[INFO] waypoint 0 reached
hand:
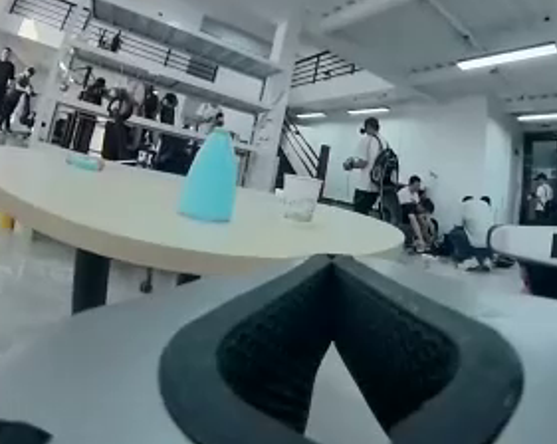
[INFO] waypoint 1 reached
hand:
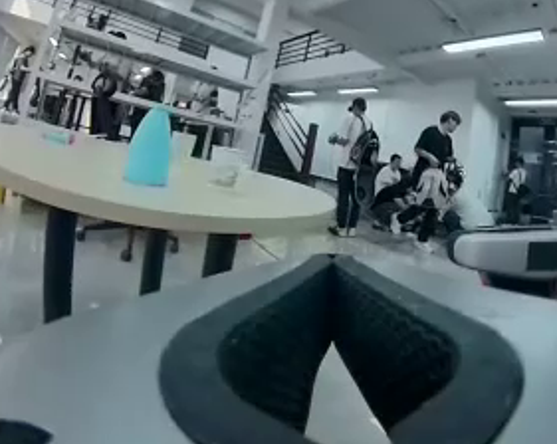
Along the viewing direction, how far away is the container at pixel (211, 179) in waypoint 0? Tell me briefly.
Somewhere near 0.45 metres.
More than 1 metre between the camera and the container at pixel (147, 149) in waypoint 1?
Nope
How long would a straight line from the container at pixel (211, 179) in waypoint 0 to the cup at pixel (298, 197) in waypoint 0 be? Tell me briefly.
Straight line: 0.17 metres.
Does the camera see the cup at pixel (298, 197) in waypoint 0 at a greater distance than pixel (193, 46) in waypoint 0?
Nope
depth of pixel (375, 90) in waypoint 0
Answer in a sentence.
I'd estimate 4.68 metres.
